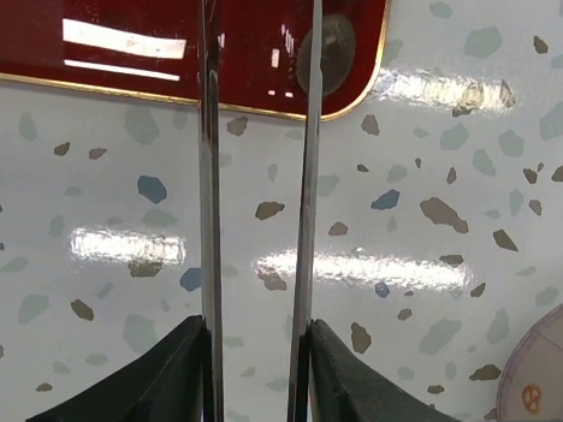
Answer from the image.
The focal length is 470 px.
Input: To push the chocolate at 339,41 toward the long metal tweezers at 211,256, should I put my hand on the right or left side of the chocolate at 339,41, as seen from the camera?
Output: right
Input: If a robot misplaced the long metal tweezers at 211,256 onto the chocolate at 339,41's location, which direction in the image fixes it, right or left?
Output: left
